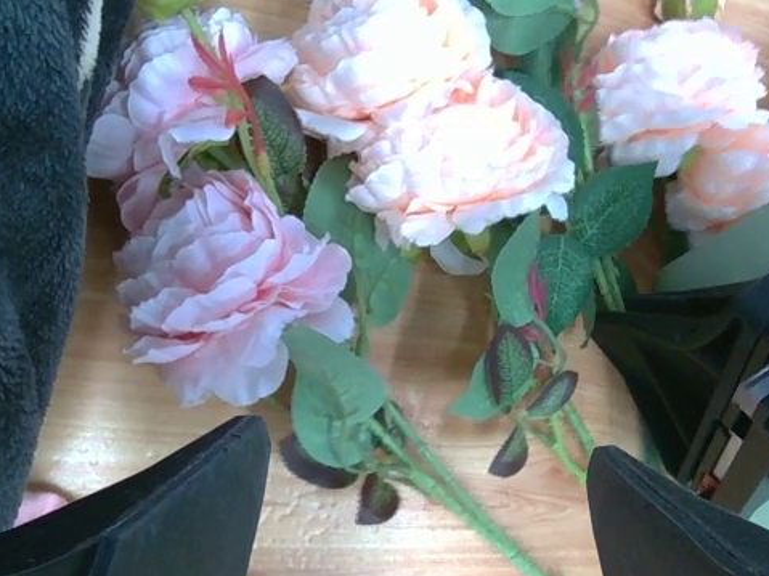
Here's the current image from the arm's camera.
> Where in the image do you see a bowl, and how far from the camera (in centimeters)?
not in frame
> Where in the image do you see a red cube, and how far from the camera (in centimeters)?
red cube not visible
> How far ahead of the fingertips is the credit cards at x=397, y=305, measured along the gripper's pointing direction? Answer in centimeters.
not in view
> How far away from the viewer does the flowers at x=418, y=135 sit? Answer in centimeters.
21.4 centimeters
